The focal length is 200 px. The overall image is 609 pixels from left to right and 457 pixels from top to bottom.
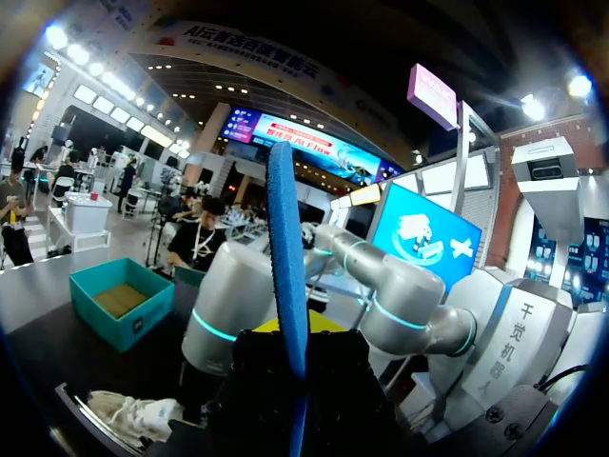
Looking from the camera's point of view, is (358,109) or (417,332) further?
(358,109)

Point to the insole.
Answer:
(284, 248)

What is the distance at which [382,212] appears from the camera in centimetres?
144.8

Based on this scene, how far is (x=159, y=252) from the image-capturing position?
2.77 meters

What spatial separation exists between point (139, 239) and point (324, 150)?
5696 mm

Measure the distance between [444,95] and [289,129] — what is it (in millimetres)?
5384

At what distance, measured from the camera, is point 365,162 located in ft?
20.07

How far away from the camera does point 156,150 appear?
4930 millimetres

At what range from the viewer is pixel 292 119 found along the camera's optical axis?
19.604ft

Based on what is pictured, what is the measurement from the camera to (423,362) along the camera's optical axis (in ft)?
4.78

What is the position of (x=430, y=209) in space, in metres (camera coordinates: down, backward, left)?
(-0.187, -1.381, -1.024)

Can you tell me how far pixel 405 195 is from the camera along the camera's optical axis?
4.637 ft

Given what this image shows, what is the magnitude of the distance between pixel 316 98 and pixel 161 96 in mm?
5619

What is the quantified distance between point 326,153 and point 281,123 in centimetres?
186.5

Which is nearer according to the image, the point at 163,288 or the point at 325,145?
the point at 163,288

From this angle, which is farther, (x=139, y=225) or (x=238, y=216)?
(x=238, y=216)

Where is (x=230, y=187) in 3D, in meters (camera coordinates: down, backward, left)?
(-1.581, -6.479, 2.480)

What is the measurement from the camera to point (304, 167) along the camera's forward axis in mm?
6660
